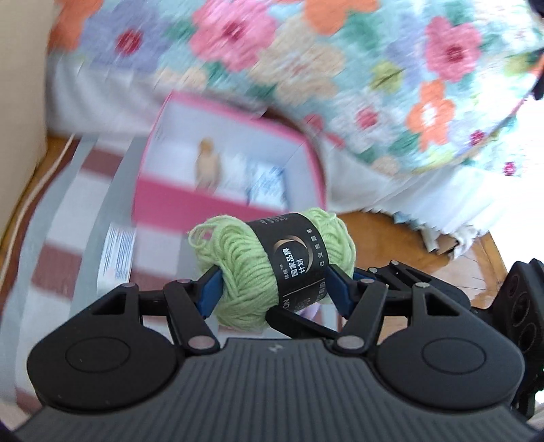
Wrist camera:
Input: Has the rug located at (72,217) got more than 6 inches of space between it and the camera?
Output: Yes
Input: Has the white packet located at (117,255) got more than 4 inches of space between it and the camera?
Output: Yes
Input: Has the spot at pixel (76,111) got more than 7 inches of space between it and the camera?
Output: Yes
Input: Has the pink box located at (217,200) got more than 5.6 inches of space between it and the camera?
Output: Yes
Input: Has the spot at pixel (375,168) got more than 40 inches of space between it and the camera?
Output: No
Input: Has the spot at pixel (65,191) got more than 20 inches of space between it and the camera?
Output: No
